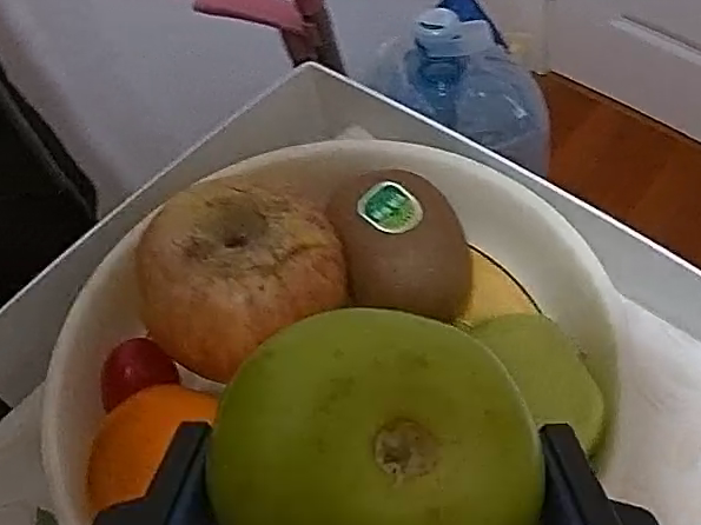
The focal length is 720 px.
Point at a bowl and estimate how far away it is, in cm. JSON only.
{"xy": [508, 224], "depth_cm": 26.5}
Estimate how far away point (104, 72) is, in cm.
75.2
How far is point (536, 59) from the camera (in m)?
1.408
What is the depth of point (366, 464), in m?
0.089
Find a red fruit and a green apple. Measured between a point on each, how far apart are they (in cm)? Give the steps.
Red fruit: at (134, 361), depth ≈ 23.6 cm
Green apple: at (377, 467), depth ≈ 8.9 cm
Gap in the image plane ≈ 8.1 cm
Depth gap = 23.6 - 8.9 = 14.7 cm
Distance = √(gap in the image plane² + depth gap²) = √(8.1² + 14.7²) = 16.8 cm
